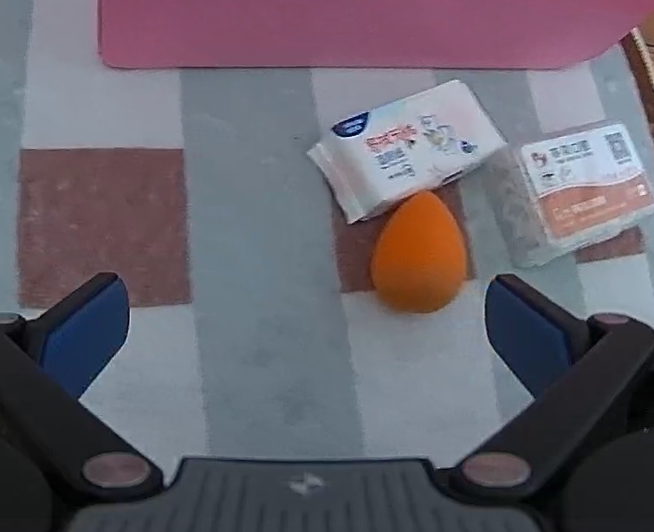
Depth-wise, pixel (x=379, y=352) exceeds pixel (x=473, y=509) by 220 mm.
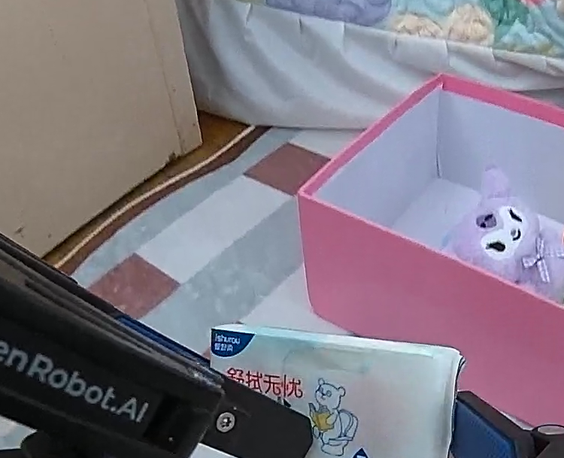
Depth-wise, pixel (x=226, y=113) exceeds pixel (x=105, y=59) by 161 mm.
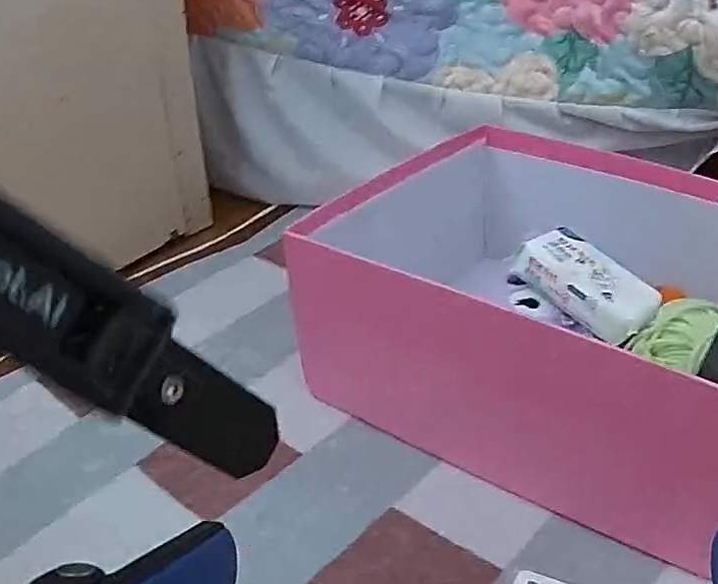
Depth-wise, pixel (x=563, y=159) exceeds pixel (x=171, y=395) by 341 mm.
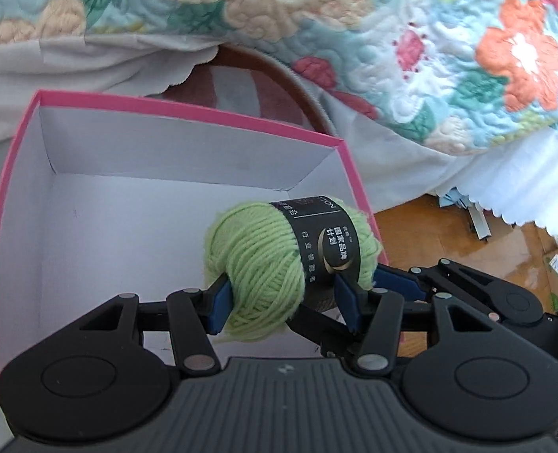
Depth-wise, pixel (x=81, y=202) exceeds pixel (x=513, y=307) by 103 mm.
